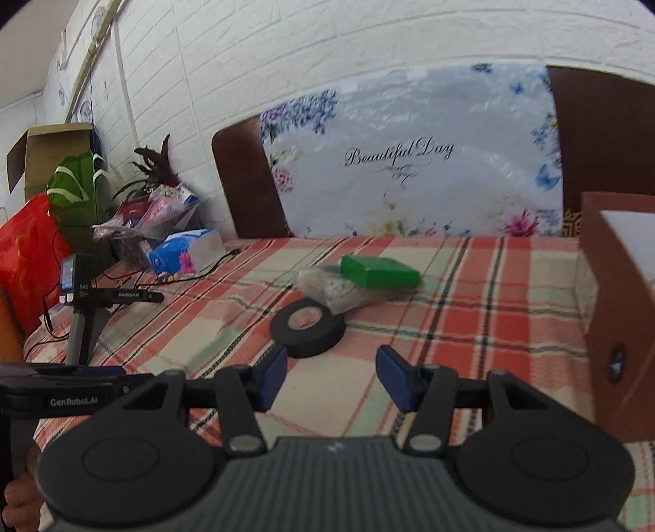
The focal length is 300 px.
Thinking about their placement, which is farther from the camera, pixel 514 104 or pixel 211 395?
pixel 514 104

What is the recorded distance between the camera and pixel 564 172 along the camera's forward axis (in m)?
0.304

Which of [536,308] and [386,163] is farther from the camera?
[386,163]

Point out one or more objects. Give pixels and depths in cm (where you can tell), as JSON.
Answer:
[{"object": "green block", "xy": [379, 272], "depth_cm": 27.7}, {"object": "blue tissue pack", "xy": [186, 249], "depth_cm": 50.6}, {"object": "brown open box", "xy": [618, 311]}, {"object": "floral board", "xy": [409, 163], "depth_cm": 41.0}, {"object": "clear plastic bag", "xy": [328, 286]}]

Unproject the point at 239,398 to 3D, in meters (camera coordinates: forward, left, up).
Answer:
(0.075, 0.026, -0.031)

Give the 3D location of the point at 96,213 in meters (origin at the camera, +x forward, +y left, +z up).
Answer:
(0.652, 0.678, 0.199)

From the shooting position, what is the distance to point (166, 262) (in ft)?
1.762

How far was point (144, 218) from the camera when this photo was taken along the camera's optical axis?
22.79 inches

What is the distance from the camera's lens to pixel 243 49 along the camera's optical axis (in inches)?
17.32

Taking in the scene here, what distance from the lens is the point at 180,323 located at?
1.260ft

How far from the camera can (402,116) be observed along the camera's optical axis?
0.379 m

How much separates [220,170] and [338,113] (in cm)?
32.2

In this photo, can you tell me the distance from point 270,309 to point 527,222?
372 millimetres

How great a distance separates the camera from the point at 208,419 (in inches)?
9.03

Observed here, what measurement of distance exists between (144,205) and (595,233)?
2.552 feet

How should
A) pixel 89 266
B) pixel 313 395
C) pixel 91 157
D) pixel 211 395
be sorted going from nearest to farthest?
1. pixel 211 395
2. pixel 313 395
3. pixel 89 266
4. pixel 91 157

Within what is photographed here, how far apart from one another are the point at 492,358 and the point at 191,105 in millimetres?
752

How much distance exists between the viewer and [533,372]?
0.189 meters
